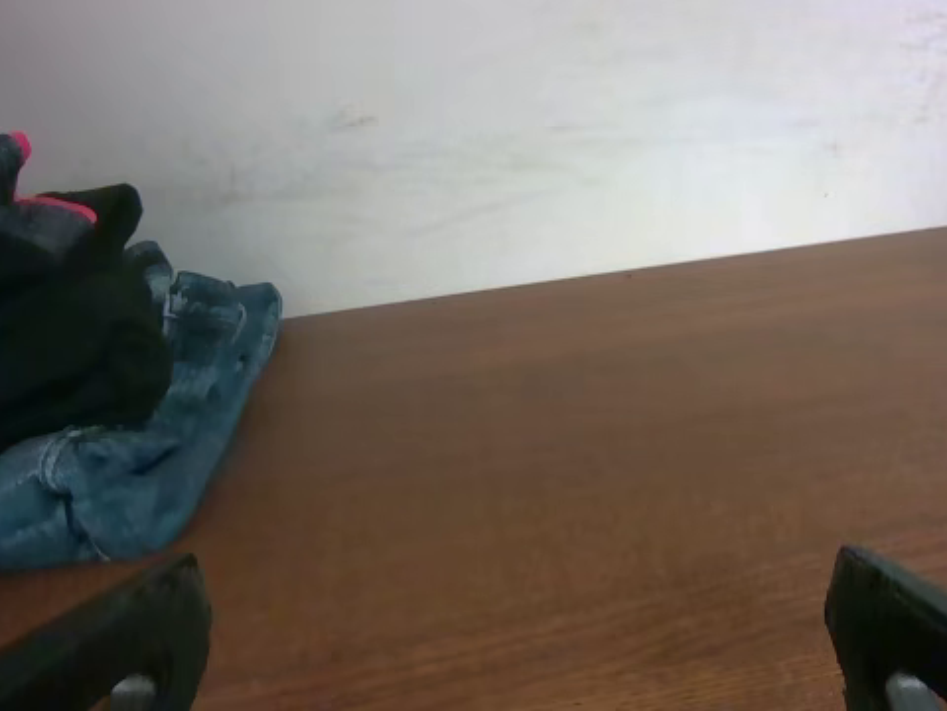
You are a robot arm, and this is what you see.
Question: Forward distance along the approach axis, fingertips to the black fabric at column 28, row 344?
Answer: 244 mm

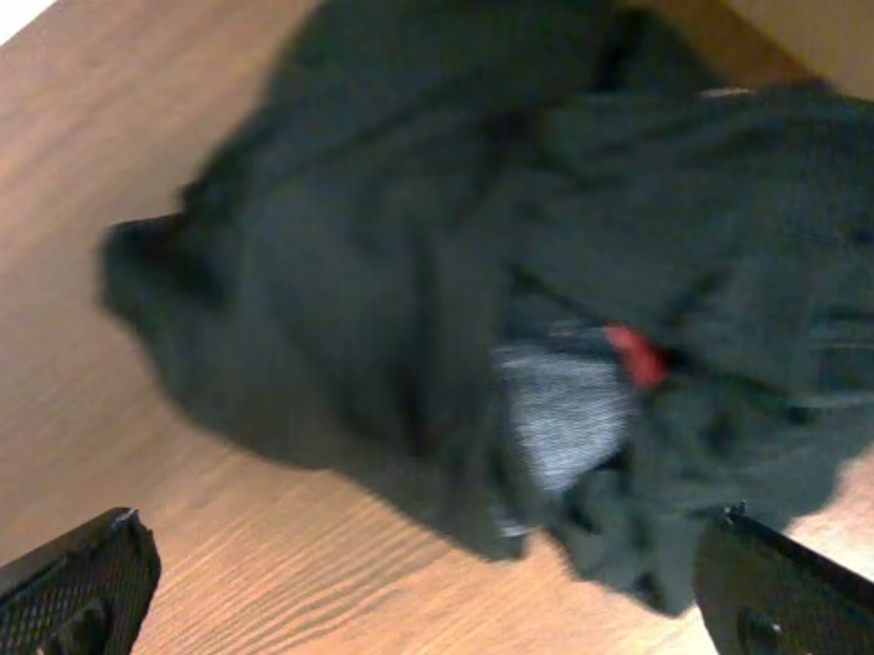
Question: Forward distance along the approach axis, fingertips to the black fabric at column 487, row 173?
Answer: 120 mm

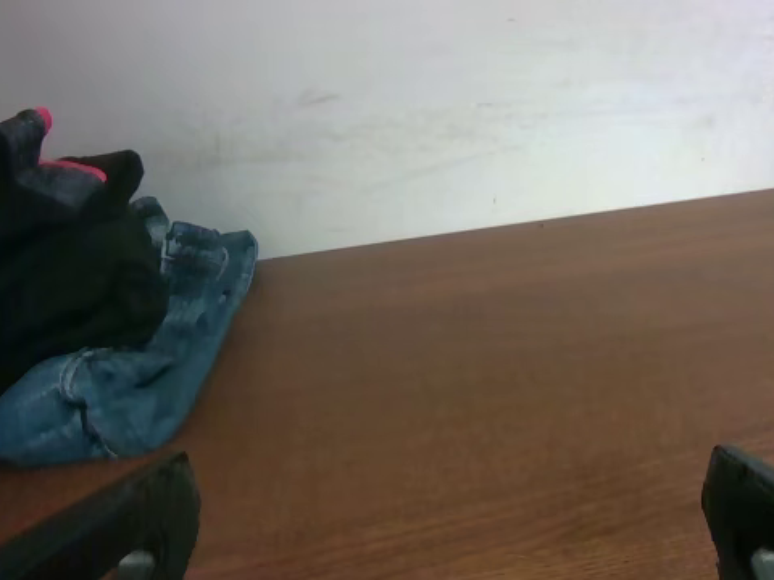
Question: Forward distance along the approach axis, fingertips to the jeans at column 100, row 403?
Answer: 196 mm

